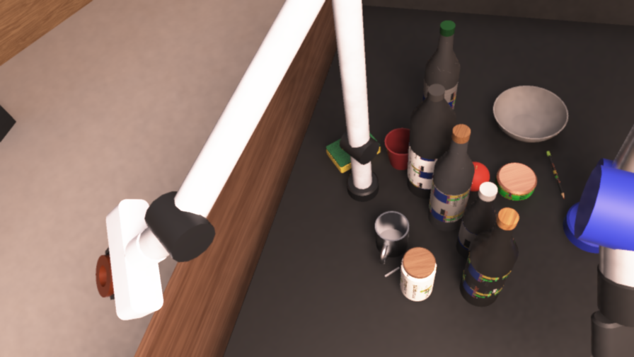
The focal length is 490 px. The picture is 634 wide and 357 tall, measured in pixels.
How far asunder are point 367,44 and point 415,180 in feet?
1.756

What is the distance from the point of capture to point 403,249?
104.1 cm

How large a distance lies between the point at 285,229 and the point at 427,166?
352 mm

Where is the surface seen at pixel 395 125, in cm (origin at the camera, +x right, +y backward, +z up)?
(20.1, -125.3, 13.5)

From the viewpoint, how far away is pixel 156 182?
2376mm

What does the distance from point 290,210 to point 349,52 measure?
47.6 cm

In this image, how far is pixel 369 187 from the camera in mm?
1118

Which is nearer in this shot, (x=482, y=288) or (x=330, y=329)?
(x=482, y=288)

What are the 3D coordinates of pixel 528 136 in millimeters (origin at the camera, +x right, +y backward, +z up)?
(512, -1178, 102)

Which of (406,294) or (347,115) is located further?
(406,294)

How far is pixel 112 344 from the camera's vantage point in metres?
1.950

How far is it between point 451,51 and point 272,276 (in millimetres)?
617

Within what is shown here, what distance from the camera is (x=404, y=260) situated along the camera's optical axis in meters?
0.910

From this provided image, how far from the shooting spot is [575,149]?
3.761ft

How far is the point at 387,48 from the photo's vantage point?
1414mm

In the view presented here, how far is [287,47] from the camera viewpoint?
59.6 centimetres

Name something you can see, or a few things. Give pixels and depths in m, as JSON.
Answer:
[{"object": "can", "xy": [516, 181], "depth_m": 1.079}, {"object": "bottle", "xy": [451, 183], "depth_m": 0.918}, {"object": "mug", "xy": [391, 230], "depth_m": 1.085}, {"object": "pencil", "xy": [555, 173], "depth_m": 1.110}]

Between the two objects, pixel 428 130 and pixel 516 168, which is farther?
pixel 516 168
